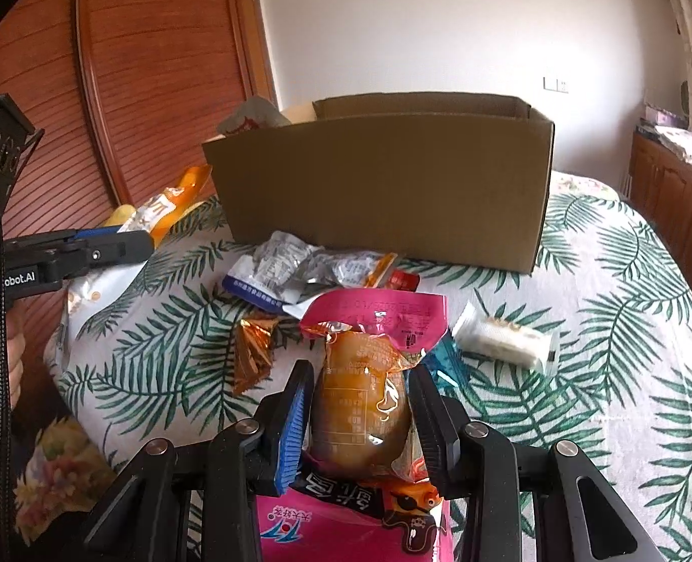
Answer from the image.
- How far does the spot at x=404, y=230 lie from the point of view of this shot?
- About 24.5 cm
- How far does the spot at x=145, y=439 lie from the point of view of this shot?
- About 15.1 cm
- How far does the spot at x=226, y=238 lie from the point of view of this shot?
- About 35.5 cm
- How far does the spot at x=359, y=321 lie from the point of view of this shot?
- About 12.0 cm
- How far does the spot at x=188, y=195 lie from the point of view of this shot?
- About 18.2 cm
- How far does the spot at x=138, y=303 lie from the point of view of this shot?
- About 27.7 cm
